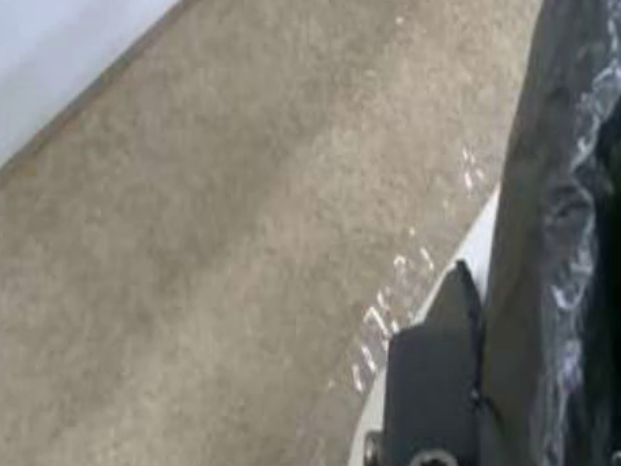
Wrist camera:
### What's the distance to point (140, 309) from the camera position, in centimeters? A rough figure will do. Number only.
45

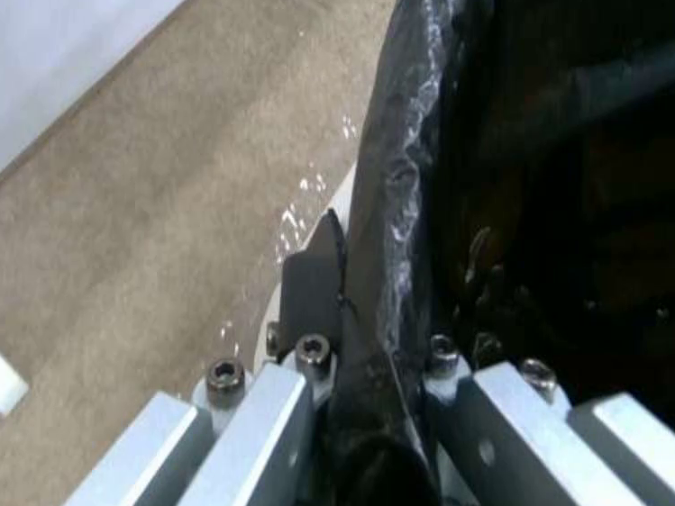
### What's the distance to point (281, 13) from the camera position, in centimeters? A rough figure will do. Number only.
58

